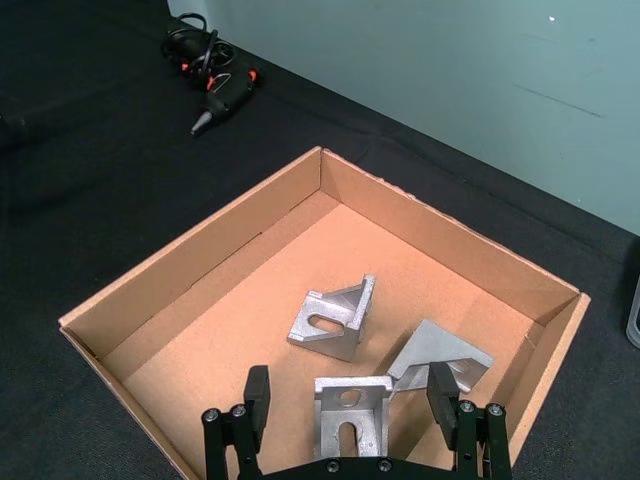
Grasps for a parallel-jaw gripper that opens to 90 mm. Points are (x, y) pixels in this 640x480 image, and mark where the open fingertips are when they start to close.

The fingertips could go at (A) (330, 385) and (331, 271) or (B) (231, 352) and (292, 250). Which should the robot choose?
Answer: A

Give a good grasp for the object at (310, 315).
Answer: [[308, 383], [364, 270]]

